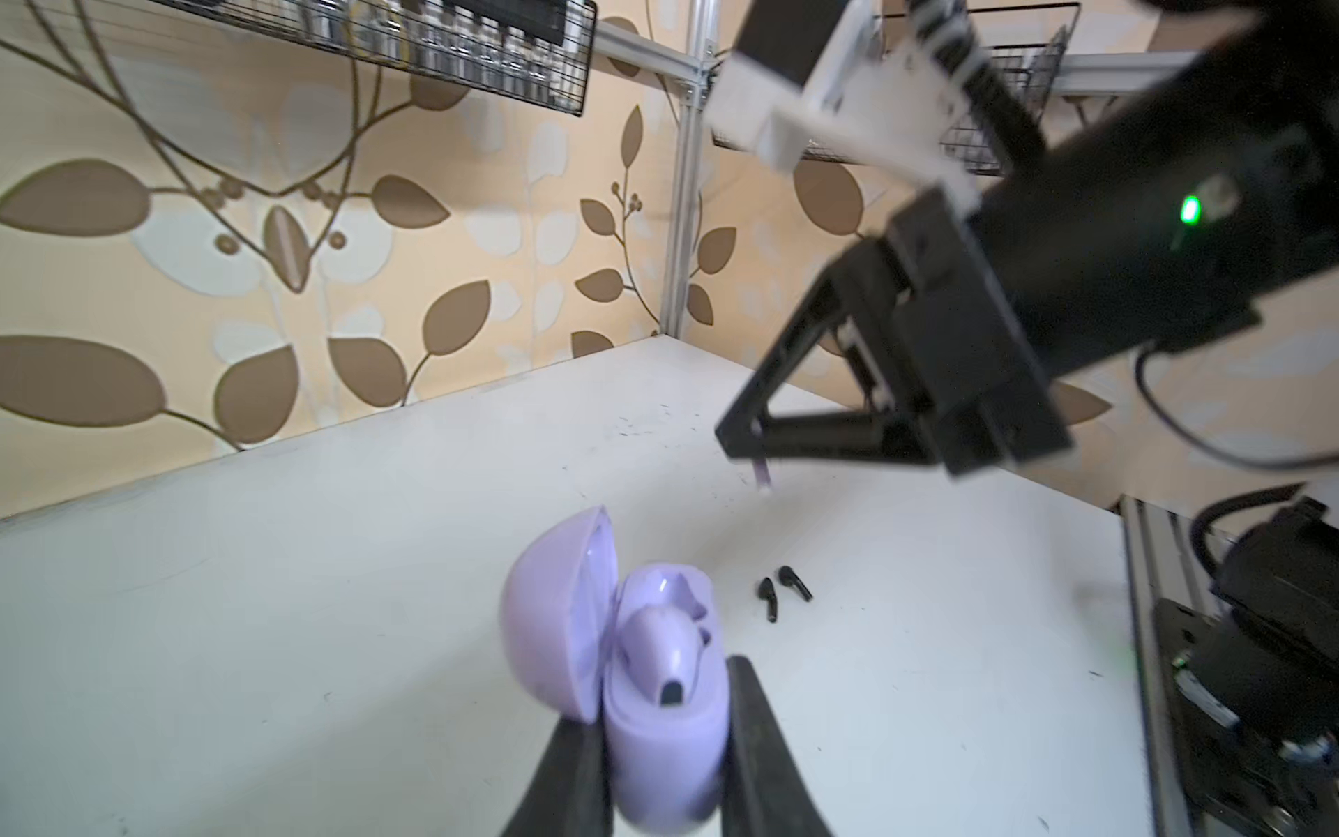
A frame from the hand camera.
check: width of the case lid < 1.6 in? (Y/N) Y.
